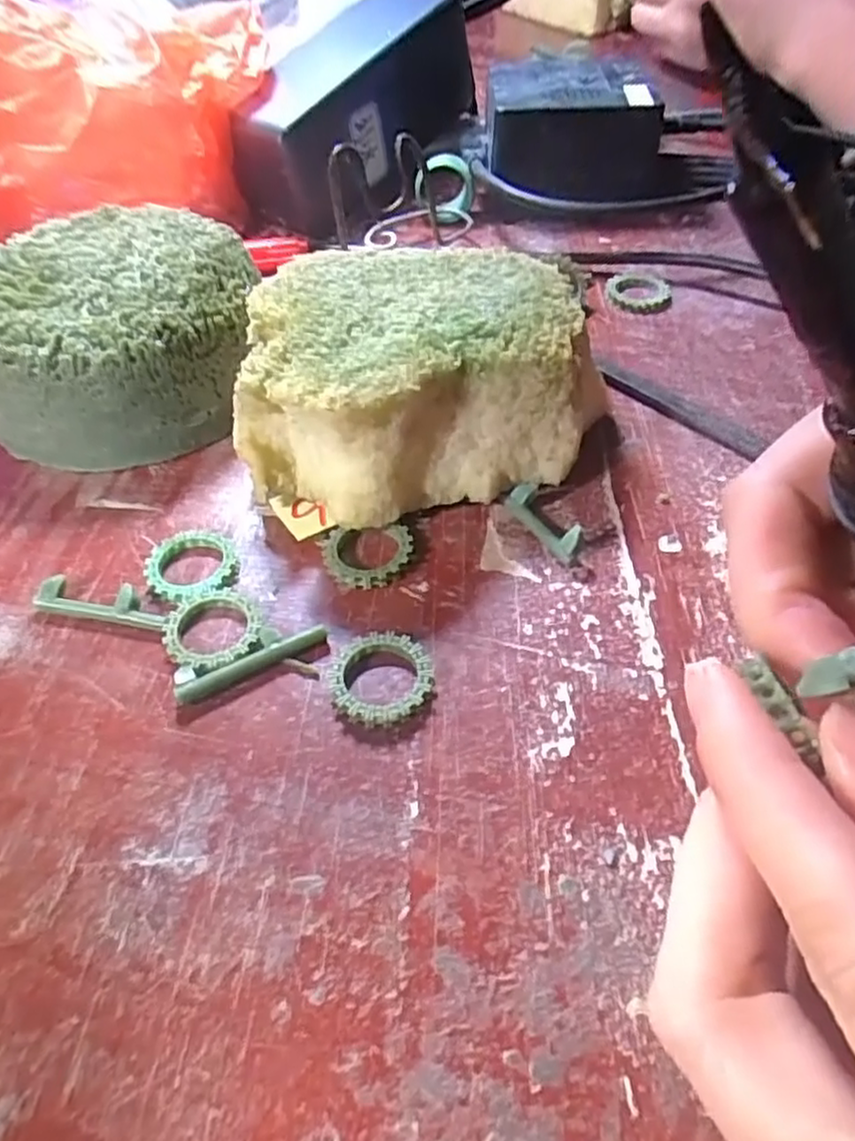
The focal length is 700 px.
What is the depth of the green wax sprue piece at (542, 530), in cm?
21.0
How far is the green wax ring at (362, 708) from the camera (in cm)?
17.9
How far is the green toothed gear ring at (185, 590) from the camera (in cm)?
20.6
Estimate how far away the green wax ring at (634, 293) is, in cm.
30.1
